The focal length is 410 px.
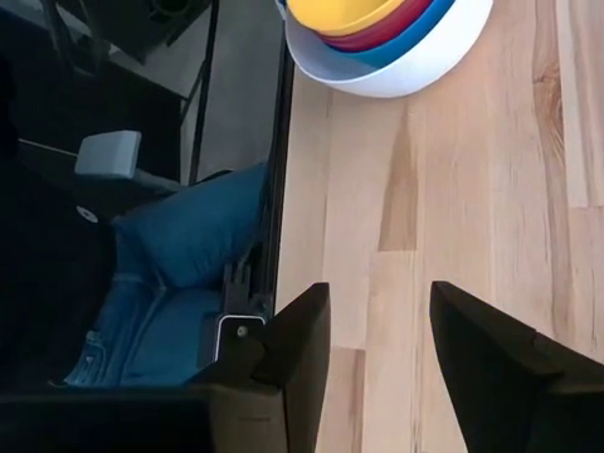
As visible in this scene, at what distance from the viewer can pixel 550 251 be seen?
220mm

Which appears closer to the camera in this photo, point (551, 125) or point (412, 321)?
point (551, 125)

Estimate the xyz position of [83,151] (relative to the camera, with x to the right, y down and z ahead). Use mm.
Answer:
(-489, -169, 981)

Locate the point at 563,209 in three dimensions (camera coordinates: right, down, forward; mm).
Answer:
(150, -10, 219)

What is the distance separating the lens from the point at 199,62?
7.825 ft

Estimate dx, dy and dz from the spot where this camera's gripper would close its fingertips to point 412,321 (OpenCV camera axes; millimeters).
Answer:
(52, 45, 164)

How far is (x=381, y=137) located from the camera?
318mm

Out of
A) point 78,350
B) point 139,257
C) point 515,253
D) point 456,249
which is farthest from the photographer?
point 139,257

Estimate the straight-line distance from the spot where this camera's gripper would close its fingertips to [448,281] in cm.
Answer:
16.9

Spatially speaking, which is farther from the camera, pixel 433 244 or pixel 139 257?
pixel 139 257

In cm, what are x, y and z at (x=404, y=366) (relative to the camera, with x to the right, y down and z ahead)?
(7.0, 9.5, 26.9)

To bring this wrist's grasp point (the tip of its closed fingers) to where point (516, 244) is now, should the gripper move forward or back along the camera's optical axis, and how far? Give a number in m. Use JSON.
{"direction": "forward", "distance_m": 0.126}

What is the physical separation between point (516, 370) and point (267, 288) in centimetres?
31.7

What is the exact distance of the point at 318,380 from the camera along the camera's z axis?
85mm

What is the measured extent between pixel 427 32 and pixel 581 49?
0.307 feet

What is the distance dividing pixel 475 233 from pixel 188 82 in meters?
2.447

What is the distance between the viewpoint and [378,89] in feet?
0.941

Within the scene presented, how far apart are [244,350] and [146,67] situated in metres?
3.115

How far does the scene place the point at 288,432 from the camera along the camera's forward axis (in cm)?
6.0

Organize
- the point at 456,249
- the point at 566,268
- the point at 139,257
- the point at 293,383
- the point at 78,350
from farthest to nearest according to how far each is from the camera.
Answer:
the point at 139,257 → the point at 78,350 → the point at 456,249 → the point at 566,268 → the point at 293,383

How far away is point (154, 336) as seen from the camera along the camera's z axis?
78.6 centimetres

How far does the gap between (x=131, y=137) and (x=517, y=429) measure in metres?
0.927

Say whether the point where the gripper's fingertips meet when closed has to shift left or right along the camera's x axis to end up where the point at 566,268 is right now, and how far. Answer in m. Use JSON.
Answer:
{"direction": "right", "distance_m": 0.125}

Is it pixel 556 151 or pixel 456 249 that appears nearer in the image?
pixel 556 151

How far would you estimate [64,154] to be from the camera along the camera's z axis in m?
1.733

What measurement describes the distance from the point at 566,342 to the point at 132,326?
75.0 centimetres

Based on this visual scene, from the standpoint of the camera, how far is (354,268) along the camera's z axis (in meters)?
0.312
